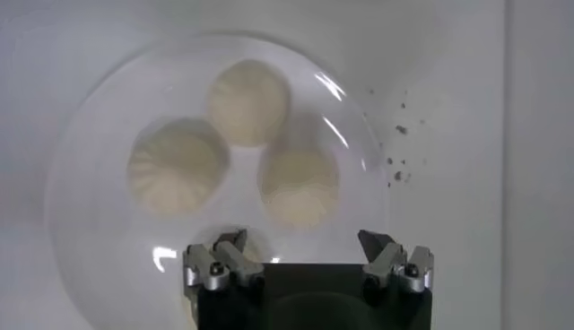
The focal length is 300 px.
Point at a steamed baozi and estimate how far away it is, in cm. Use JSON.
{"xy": [247, 101], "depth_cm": 30.4}
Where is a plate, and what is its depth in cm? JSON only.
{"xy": [91, 171], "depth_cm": 26.4}
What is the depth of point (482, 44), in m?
0.379
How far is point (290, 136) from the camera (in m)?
0.314
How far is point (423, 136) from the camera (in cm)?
35.1
